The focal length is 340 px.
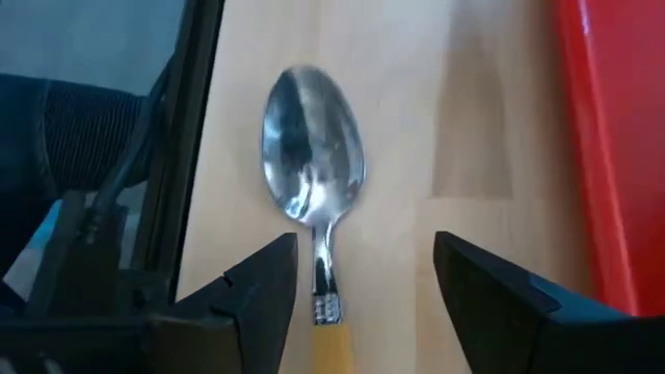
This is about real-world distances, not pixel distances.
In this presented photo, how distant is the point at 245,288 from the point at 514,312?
53 millimetres

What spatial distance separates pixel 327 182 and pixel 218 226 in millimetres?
50

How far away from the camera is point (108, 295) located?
0.359 ft

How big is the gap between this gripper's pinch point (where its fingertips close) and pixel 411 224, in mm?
29

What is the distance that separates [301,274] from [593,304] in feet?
0.304

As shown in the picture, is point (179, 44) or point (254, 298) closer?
point (254, 298)

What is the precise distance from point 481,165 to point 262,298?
104 millimetres

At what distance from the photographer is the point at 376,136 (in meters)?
0.144

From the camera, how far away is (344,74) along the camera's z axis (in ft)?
0.507

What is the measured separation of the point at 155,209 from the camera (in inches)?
5.53

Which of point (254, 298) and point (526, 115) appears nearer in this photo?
point (254, 298)

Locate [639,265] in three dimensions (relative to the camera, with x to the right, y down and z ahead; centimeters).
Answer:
(10.7, 2.7, 11.9)

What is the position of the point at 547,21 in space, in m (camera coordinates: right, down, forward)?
(0.094, -0.076, 0.151)

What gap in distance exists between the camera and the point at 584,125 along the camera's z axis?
0.116 m

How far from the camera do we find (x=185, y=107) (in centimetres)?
15.5

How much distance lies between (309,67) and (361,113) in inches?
1.25

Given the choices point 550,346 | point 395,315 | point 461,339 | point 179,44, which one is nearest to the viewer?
point 550,346

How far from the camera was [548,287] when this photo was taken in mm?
69

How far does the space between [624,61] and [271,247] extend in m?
0.164

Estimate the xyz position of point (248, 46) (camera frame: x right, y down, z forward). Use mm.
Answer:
(-44, -69, 164)

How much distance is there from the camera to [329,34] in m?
0.162

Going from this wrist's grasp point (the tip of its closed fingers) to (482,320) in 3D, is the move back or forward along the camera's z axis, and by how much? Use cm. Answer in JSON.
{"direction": "back", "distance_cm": 3.2}

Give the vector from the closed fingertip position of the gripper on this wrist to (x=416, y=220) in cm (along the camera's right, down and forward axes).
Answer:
(2.0, -0.6, 2.3)

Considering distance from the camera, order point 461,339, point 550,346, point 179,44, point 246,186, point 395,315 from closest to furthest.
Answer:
point 550,346
point 461,339
point 395,315
point 246,186
point 179,44

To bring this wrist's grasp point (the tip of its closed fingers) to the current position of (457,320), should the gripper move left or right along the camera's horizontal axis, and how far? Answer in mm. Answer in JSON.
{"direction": "right", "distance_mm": 21}

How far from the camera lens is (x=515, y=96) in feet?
0.469
